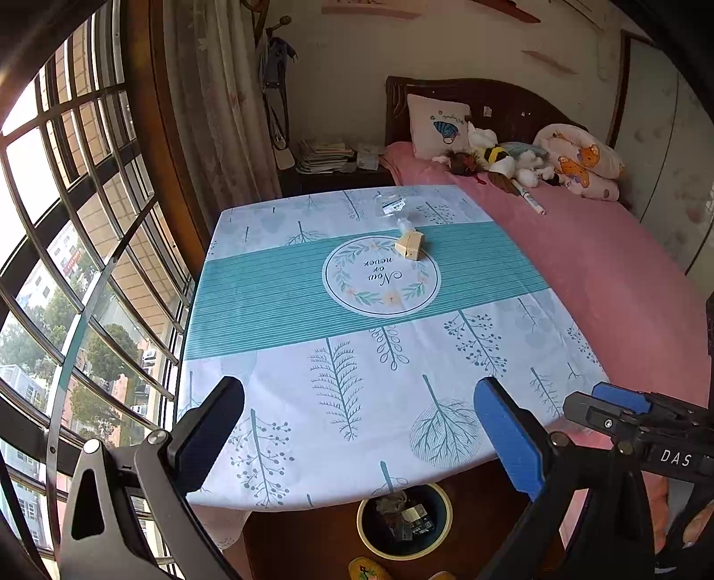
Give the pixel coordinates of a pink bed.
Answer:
(625, 268)

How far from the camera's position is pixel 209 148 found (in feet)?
2.348

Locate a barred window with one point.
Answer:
[67,268]

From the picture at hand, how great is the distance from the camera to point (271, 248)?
0.517 meters

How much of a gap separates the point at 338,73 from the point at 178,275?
49.00 inches

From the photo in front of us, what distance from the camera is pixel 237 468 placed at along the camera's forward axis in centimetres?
25.7

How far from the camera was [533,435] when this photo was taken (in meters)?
0.067

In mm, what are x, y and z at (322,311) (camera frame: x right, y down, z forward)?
(-50, 15, 413)

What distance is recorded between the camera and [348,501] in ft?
0.806

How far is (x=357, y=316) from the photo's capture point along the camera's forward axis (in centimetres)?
40.5

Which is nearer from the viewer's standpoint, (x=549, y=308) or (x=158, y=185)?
(x=549, y=308)

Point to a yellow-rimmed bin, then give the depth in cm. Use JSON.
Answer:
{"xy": [404, 520], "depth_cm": 58.1}

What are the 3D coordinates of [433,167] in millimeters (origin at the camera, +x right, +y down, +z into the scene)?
(355, -612, 1120)

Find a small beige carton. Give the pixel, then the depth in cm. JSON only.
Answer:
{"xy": [409, 246], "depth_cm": 47.6}

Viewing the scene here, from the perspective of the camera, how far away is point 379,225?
56.4cm

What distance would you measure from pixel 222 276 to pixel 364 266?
26.4cm

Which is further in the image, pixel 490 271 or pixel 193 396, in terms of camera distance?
pixel 490 271

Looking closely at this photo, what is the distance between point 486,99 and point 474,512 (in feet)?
6.750

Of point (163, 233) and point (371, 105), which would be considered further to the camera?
point (371, 105)

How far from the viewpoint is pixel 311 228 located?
55.9 cm

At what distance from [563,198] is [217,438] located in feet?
5.356

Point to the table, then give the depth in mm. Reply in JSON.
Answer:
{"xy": [277, 312], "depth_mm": 410}

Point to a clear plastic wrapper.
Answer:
(393,206)
